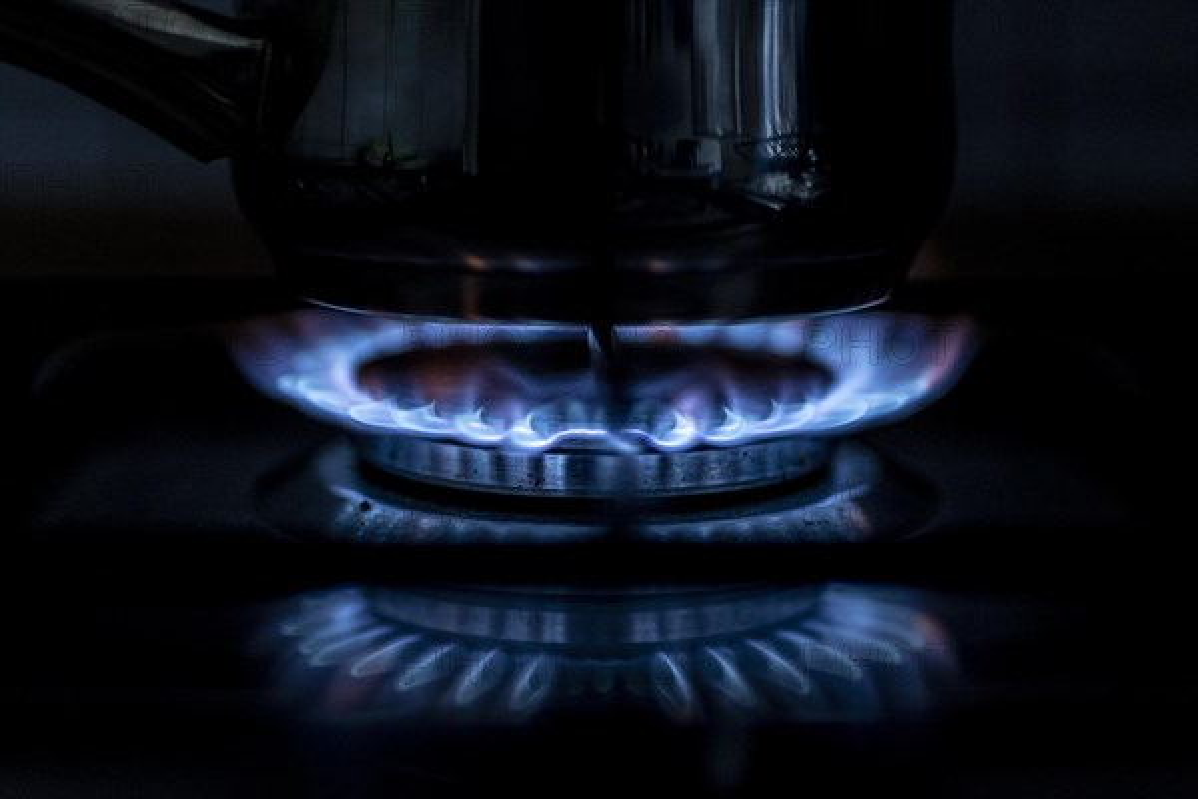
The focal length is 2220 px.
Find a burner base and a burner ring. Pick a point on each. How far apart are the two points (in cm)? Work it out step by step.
Burner base: at (540, 520), depth: about 40.3 cm
Burner ring: at (594, 468), depth: about 40.9 cm
Difference in the image plane: about 1.3 cm
Depth difference = 40.9 - 40.3 = 0.6 cm
Total distance = sqrt(difference in the image plane^2 + depth difference^2) = sqrt(1.3^2 + 0.6^2) = 1.4 cm
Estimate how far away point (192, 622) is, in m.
0.36
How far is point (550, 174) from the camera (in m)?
0.40
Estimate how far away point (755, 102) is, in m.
0.40
